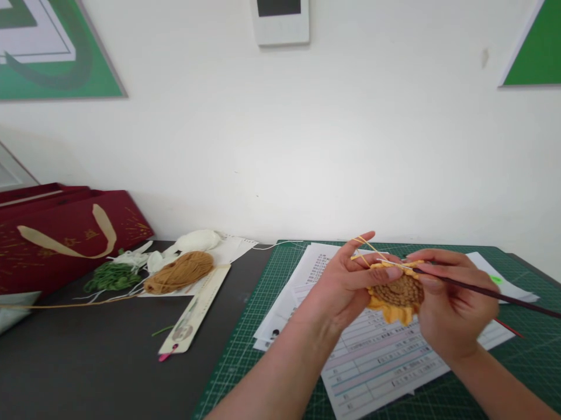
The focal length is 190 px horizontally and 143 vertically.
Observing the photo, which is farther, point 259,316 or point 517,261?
point 517,261

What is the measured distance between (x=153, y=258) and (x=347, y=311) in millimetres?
493

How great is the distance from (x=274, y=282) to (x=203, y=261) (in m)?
0.167

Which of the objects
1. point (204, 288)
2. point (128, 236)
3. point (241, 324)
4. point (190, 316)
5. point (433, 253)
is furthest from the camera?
point (128, 236)

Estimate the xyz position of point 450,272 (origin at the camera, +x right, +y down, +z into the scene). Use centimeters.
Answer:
(15.5, 7.6, 14.8)

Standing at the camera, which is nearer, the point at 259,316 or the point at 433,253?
the point at 433,253

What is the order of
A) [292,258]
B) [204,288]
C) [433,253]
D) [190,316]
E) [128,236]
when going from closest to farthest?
[433,253] → [190,316] → [204,288] → [292,258] → [128,236]

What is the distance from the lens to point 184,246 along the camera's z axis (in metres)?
0.517

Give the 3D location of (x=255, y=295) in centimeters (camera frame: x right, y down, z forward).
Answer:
(-4.5, 21.8, 37.5)

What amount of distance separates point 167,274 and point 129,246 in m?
0.289

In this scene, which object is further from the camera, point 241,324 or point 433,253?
point 241,324

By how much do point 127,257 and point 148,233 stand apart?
0.509 ft

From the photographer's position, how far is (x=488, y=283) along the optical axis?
0.131 m

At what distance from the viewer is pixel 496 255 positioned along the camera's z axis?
15.14 inches

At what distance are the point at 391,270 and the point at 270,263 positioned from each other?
316 mm

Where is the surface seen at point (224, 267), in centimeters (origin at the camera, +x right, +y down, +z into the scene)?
(-12.5, 17.8, 46.1)

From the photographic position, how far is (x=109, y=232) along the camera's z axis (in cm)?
53.5

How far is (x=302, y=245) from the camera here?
0.517 metres

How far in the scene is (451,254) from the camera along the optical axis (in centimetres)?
16.6

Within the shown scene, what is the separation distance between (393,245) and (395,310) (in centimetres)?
32.9

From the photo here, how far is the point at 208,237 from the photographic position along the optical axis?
544 mm

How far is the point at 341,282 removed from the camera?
7.62 inches

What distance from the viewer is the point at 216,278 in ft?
1.402
